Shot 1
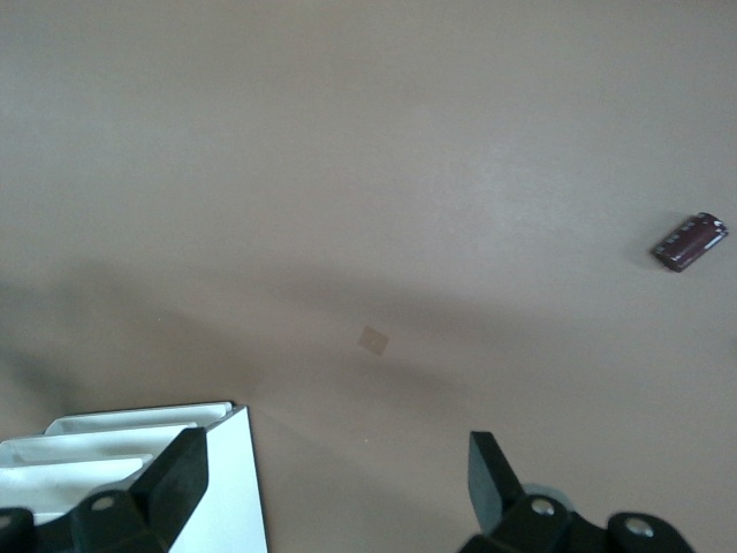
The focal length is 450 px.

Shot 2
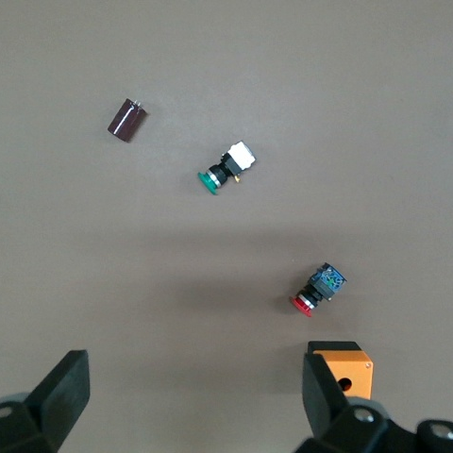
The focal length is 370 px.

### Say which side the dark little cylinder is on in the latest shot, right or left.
left

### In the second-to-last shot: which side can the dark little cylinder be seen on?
right

